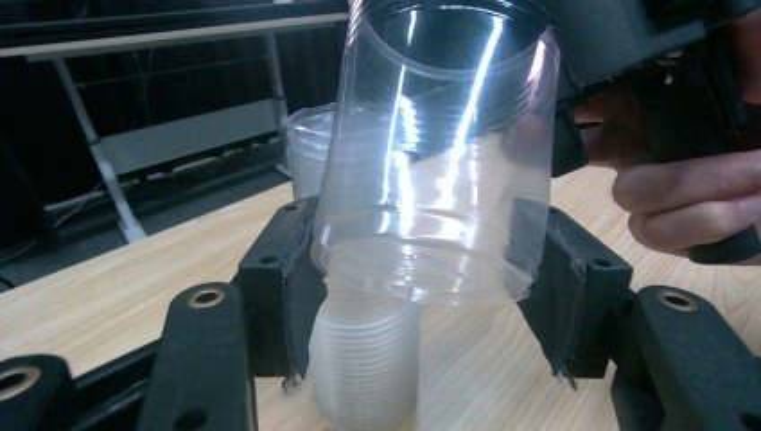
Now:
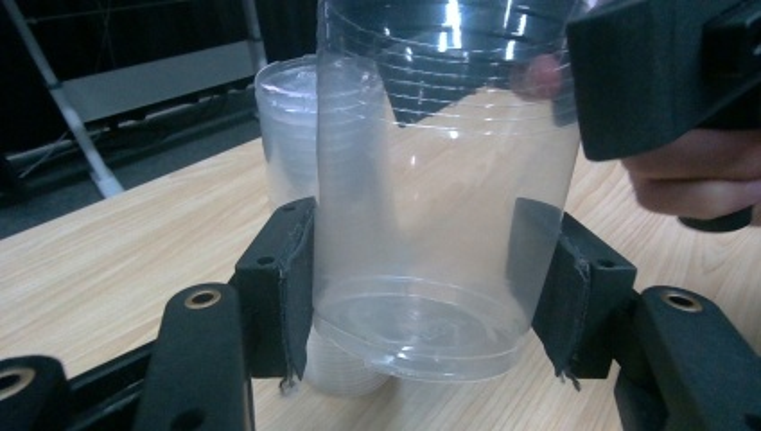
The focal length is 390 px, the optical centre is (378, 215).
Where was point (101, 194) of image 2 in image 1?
[127, 241]
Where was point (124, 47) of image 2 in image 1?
[159, 106]
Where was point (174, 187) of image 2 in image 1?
[201, 230]
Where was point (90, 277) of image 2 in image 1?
[120, 313]
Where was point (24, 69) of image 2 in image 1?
[68, 127]
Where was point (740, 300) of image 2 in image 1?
out of view
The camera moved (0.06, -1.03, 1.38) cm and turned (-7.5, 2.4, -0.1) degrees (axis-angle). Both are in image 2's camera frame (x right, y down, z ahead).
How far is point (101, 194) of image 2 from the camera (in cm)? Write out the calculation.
In image 1: (127, 241)
Lens distortion: small
Corrected for the turn = (127, 241) rotated by (7.5, -2.4, 0.1) degrees = (103, 189)
Disparity in y = 189 - 194 = -5 px, too small to triangulate
Depth ≈ 142.0 cm
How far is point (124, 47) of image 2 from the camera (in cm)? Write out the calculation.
In image 1: (159, 106)
Lens distortion: small
Corrected for the turn = (159, 106) rotated by (7.5, -2.4, 0.1) degrees = (126, 44)
Disparity in y = 44 - 47 = -3 px, too small to triangulate
Depth ≈ 154.3 cm
